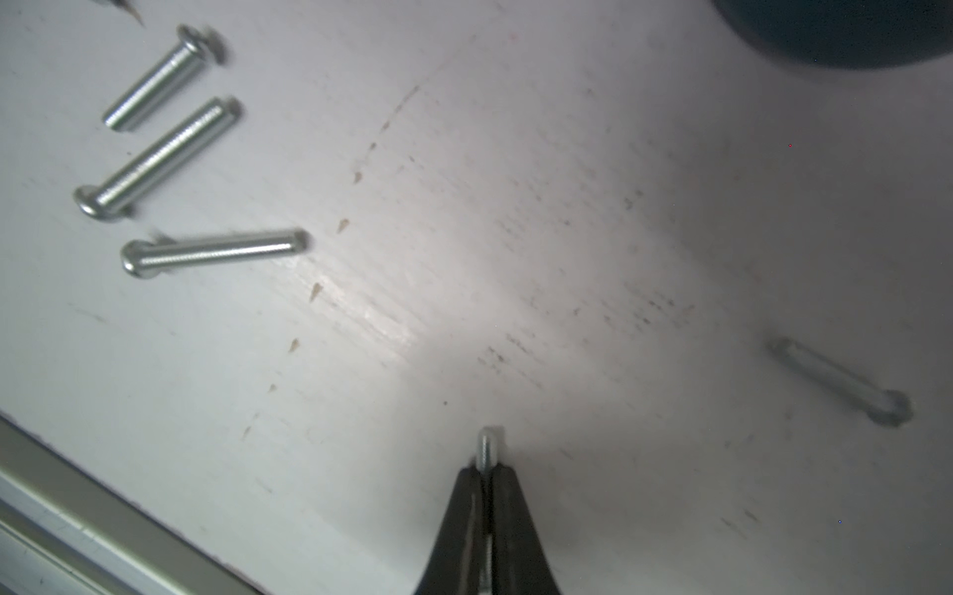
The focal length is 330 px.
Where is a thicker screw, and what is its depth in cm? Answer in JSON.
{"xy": [186, 58], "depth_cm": 8.0}
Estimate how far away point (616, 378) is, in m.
0.090
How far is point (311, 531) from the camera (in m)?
0.103
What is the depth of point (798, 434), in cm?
9.0
